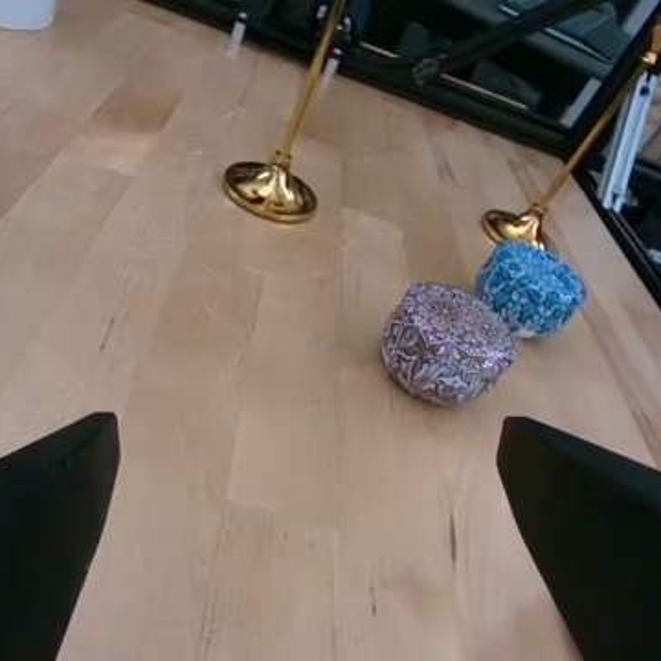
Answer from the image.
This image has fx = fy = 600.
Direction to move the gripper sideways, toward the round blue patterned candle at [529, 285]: right.
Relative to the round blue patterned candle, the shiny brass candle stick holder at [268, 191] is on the left in the image.
